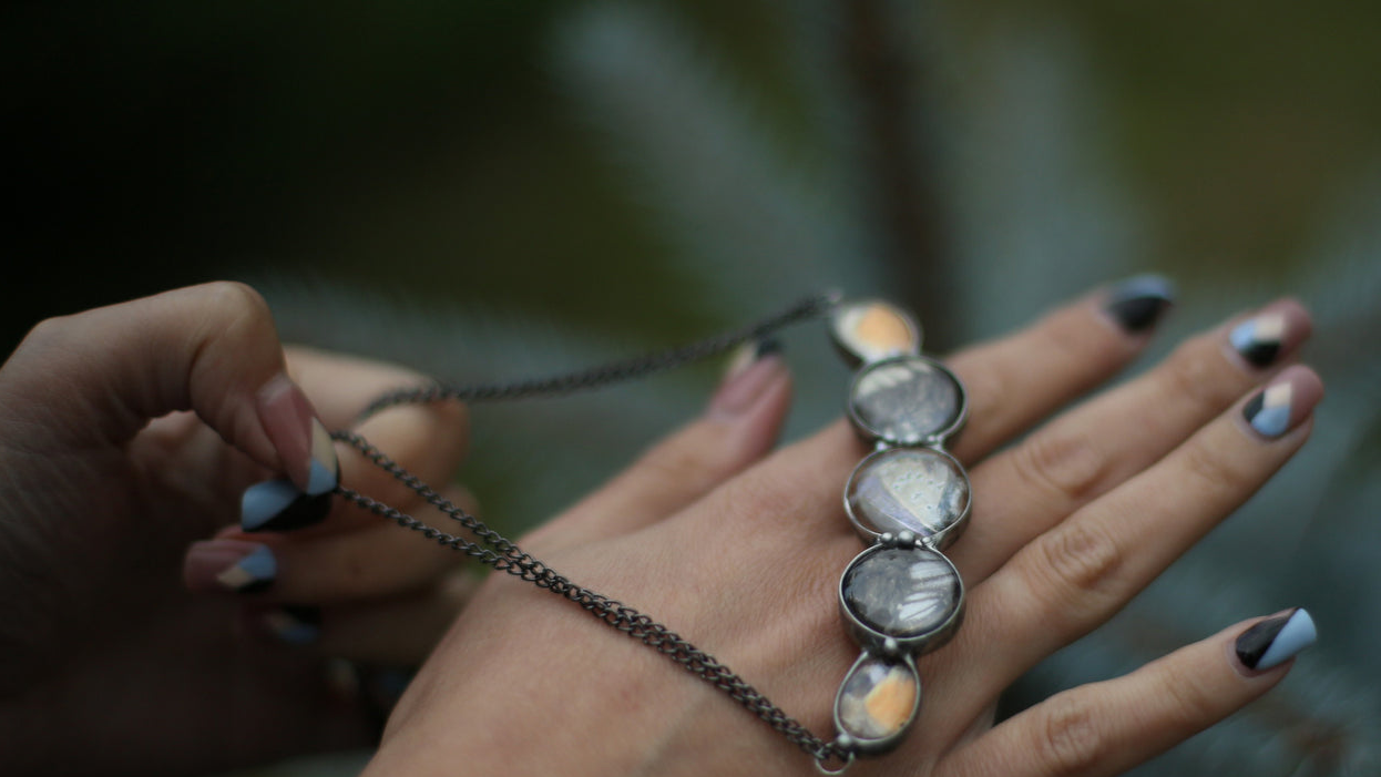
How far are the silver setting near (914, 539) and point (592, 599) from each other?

51 mm

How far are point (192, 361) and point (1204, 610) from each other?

174 mm

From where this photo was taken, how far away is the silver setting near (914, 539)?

204 mm

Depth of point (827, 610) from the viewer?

204 mm

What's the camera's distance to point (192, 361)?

195 mm

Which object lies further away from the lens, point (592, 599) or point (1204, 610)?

Point (1204, 610)

